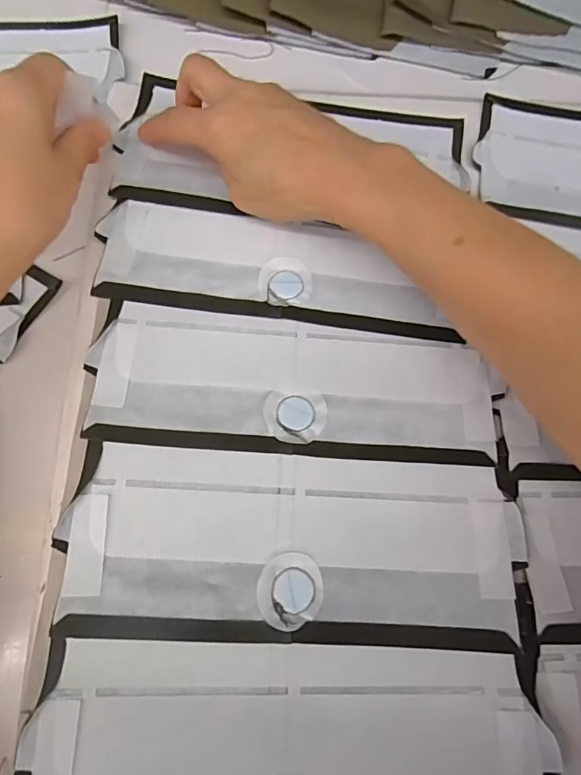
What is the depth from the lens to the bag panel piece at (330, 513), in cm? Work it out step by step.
Edge pixels: (59, 527), (525, 558)
Actual span across the line of sight ≈ 24.9 cm
Apparent span = √((525 - 59)² + (558 - 527)²) = 467 px
Focal length ≈ 460 px
Distance = focal length · actual span / apparent span = 460 · 24.9 / 467 = 24.5 cm
